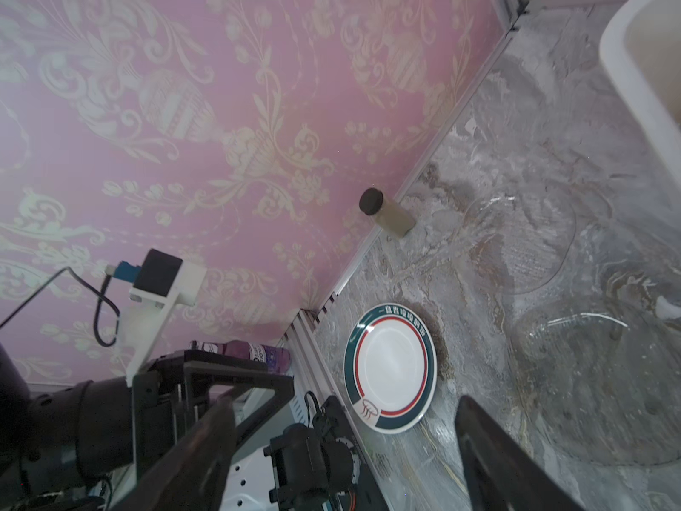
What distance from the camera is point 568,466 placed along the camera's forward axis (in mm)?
293

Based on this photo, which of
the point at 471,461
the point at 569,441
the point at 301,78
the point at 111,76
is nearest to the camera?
the point at 471,461

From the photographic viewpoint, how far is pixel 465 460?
0.088 meters

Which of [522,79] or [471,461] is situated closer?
[471,461]

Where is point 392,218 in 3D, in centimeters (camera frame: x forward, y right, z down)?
(49.2, 8.9, -6.1)

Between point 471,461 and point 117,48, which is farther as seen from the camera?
point 117,48

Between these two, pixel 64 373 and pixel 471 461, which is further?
pixel 64 373

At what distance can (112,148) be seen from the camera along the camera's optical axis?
0.398 meters

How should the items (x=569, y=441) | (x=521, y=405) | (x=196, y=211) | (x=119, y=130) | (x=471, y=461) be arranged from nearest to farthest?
1. (x=471, y=461)
2. (x=569, y=441)
3. (x=521, y=405)
4. (x=119, y=130)
5. (x=196, y=211)

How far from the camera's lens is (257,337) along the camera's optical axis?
0.690 m

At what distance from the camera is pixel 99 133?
38.4 cm

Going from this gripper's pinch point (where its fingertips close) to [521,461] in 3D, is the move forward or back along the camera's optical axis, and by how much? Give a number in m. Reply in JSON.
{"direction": "back", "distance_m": 0.028}

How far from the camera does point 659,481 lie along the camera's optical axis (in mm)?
250

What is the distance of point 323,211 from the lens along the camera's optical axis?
59.4cm

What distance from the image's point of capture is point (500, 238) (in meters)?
0.409

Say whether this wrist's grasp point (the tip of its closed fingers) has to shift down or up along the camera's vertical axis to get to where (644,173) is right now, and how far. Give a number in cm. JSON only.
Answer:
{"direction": "up", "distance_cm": 13.5}

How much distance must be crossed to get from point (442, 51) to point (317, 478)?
68.2 cm

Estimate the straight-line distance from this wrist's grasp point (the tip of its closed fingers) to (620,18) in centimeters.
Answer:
32.9

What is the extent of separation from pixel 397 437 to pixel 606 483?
23.6cm

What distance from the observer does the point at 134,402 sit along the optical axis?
17.8 cm

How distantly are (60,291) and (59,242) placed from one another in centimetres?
8.6

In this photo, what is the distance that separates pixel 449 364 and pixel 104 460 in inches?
14.88

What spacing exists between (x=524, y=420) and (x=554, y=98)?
412 millimetres

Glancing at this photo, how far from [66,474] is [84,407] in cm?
3.4

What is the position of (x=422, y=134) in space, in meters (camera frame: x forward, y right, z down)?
(0.604, 0.174, -0.241)

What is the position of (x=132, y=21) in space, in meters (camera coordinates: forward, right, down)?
(0.344, -0.253, -0.266)

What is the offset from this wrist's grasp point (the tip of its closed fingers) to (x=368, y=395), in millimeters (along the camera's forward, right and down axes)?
(387, 48, 169)
